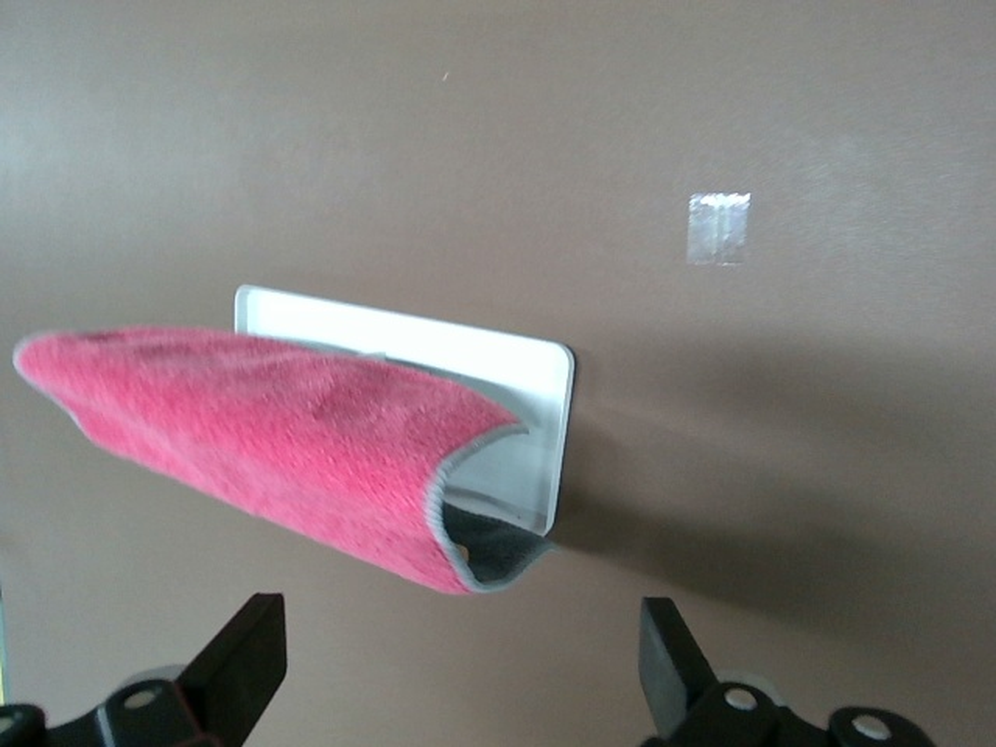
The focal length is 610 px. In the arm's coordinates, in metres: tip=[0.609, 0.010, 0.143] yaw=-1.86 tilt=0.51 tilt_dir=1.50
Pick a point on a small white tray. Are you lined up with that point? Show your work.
Small white tray: pixel (537, 408)
Going straight down, the gripper lands at: (626, 456)
Gap right in the image ≈ -0.046 m
Gap up in the image ≈ 0.020 m
Image right, in the arm's axes = (cos(yaw), sin(yaw)) = (cos(-1.86), sin(-1.86)) = (-0.285, -0.958)
Image up, in the arm's axes = (-sin(yaw), cos(yaw)) = (0.958, -0.285)
Move = gap right * image right + gap up * image up = -0.046 * (-0.285, -0.958) + 0.020 * (0.958, -0.285) = (0.032, 0.038) m
Goal = tip + move = (0.609, 0.010) + (0.032, 0.038) = (0.641, 0.048) m
Length of the move = sqrt(0.032^2 + 0.038^2) = 0.050 m
Lined up (within 0.02 m)? 0.050 >= 0.02, so no
